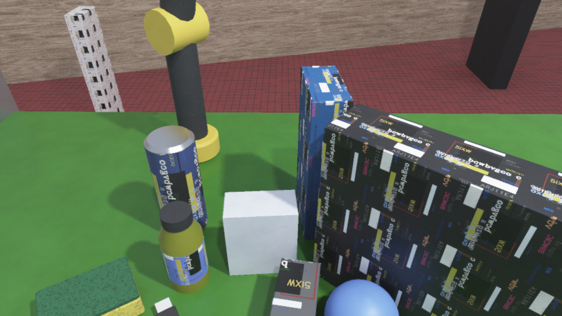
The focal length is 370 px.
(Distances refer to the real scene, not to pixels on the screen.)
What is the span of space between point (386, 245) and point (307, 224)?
0.131 m

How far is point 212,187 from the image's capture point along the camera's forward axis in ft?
1.752

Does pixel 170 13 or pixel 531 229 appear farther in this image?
pixel 170 13

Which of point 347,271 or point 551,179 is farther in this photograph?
point 347,271

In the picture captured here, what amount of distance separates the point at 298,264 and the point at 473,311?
0.154m

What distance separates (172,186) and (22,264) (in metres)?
0.201

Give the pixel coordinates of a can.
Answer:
(176, 168)

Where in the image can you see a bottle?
(183, 247)

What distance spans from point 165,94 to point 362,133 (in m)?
2.616

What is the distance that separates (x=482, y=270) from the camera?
0.272m

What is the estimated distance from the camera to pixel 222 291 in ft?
1.304

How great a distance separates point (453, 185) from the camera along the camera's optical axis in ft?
0.835

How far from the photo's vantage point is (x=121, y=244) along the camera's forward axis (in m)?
0.449

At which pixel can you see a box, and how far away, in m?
(259,230), 0.374 m

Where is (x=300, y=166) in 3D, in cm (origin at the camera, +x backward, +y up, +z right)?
(-45.4, -1.0, 2.4)

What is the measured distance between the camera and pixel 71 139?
63.4 centimetres

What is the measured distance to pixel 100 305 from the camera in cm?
35.0

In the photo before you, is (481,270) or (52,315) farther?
(52,315)

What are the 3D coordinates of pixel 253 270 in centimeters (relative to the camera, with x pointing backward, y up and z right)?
(-41.1, -12.4, -3.1)

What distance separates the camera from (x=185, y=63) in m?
0.498

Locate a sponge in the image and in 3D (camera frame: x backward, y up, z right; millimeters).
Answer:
(93,293), at (-360, -131, -181)
